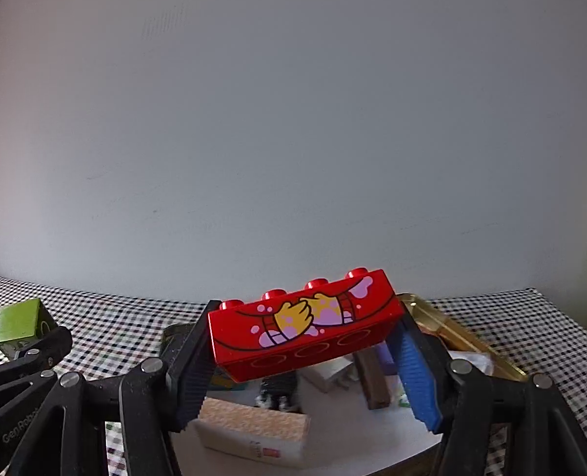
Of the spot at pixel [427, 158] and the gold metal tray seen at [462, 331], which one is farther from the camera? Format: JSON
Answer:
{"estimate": "spot at pixel [427, 158]"}
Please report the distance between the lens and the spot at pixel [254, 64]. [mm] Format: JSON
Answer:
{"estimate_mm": 354}
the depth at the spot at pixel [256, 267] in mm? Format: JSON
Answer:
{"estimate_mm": 444}
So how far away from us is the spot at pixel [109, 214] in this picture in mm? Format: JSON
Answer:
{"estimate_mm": 421}
